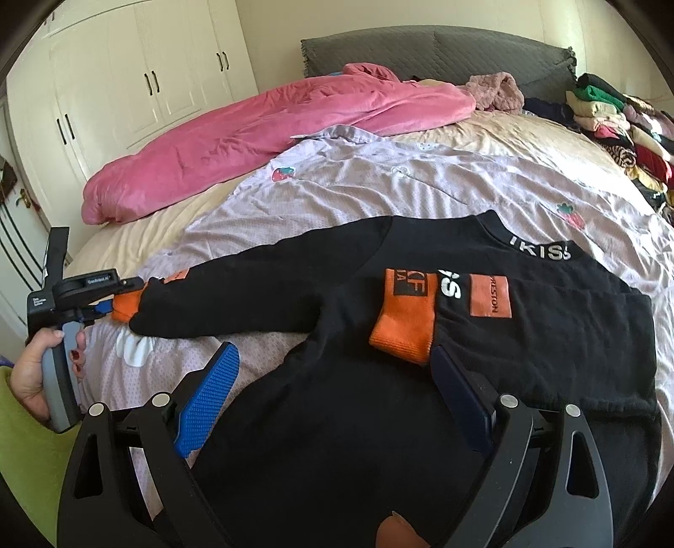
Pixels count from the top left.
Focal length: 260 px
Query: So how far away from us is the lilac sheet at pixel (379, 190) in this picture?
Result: ~39cm
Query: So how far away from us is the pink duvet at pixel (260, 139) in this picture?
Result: ~66cm
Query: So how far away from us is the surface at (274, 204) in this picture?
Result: ~43cm
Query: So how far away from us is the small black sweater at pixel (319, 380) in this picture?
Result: ~18cm
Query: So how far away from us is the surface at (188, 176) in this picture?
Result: ~64cm
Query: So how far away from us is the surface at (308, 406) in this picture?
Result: ~16cm
